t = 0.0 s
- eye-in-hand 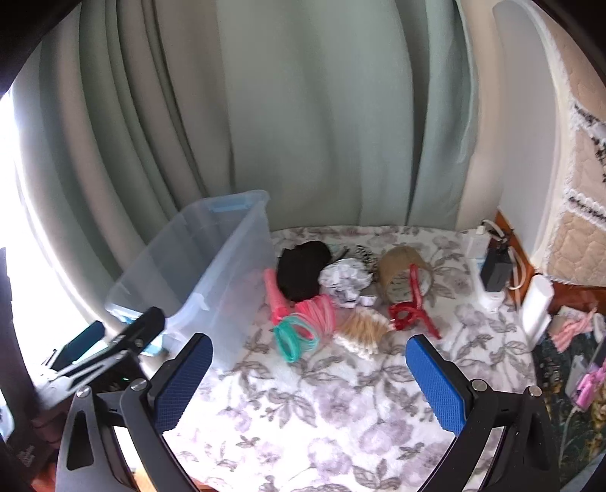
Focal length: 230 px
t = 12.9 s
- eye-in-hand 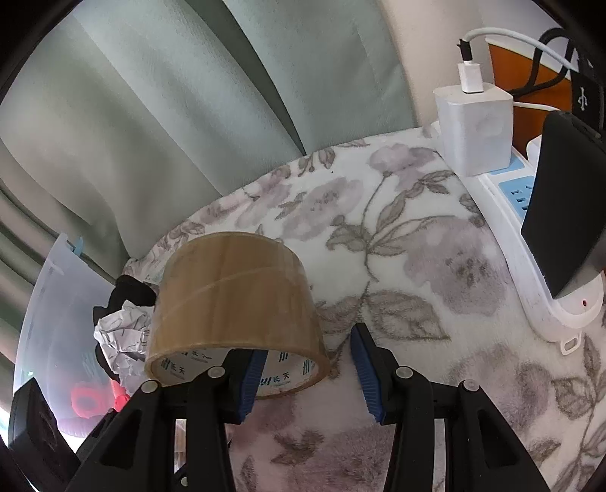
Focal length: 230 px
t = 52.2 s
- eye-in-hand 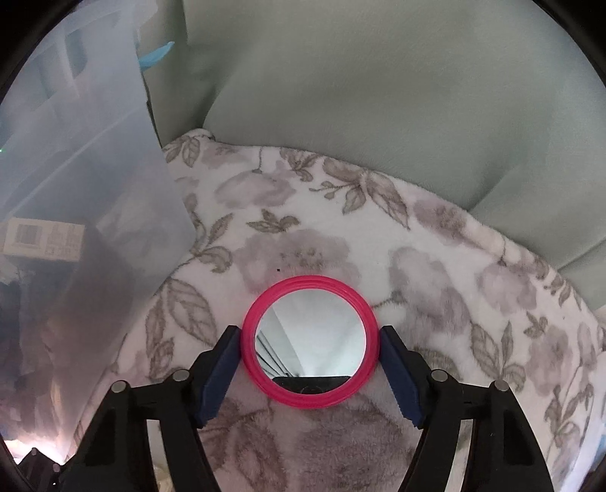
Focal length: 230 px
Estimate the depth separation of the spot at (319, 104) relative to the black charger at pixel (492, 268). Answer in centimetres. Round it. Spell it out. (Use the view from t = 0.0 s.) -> Five centimetres.
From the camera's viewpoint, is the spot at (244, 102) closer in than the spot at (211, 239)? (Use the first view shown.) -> Yes.
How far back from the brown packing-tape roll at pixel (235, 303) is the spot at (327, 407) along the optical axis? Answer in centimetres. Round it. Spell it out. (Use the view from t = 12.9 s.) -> Three centimetres.
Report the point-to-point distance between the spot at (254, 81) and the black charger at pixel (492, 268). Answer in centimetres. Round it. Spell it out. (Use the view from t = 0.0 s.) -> Fifty centimetres.
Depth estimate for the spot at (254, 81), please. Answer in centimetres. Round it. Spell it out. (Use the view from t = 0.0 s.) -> Thirty centimetres.
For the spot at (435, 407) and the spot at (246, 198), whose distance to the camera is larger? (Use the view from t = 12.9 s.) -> The spot at (246, 198).
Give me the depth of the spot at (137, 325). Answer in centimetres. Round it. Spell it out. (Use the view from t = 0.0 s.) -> Eleven centimetres.
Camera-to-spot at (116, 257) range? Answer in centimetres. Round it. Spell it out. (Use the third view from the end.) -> Thirty centimetres.
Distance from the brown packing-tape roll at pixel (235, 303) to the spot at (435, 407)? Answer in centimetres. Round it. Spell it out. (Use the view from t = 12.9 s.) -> Eight centimetres.
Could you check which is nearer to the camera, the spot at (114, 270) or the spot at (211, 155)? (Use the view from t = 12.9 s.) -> The spot at (211, 155).
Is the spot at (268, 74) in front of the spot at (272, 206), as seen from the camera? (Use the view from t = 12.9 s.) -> Yes.
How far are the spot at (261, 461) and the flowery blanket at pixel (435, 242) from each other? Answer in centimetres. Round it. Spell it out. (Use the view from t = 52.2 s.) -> Seventeen centimetres.
